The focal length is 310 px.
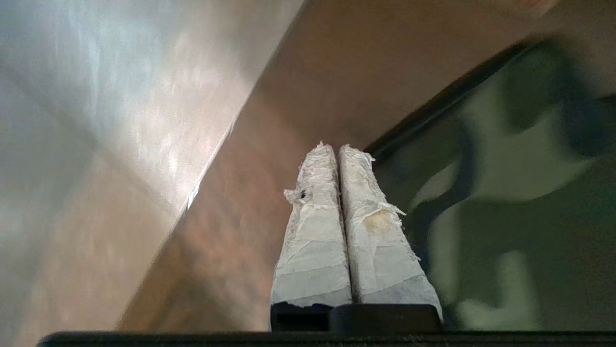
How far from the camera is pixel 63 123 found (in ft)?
2.164

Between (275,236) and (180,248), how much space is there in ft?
0.580

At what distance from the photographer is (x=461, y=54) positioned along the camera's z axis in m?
0.434

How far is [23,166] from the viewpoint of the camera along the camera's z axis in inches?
26.98

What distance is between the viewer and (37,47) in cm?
72.7

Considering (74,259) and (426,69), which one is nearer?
(426,69)

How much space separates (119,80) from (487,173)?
2.208 feet

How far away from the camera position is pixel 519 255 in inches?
9.05

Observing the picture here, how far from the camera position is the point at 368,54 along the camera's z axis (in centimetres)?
47.7

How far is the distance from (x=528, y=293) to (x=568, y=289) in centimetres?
2.4

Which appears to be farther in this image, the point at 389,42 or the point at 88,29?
the point at 88,29

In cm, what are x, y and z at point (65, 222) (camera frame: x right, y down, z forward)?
(-48.5, 9.4, 61.5)

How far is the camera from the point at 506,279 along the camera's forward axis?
232 mm

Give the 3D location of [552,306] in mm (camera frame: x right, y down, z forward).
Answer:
(172, 93, 221)

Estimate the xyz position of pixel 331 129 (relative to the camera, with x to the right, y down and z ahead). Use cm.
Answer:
(3.3, -6.9, 47.9)

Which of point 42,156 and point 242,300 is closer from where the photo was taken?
point 242,300

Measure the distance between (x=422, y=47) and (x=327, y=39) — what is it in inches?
5.81

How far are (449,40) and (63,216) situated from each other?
76.4 cm

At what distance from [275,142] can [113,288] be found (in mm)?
392

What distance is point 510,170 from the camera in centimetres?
23.9

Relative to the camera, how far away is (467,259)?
0.799 ft
